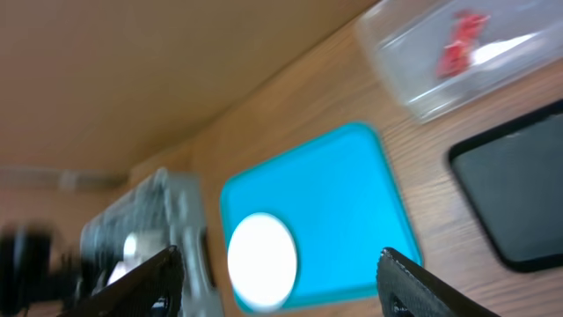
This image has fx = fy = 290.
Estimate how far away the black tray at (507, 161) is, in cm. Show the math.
Real size ≈ 20.3 cm
Edges: (505, 123), (505, 264)
Size in the image = 264 - 123 = 141 px
Depth = focal length · real size / size in the image = 290 · 20.3 / 141 = 41.8 cm
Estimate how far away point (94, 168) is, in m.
0.87
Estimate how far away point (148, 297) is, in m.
0.07
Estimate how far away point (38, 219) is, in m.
0.91
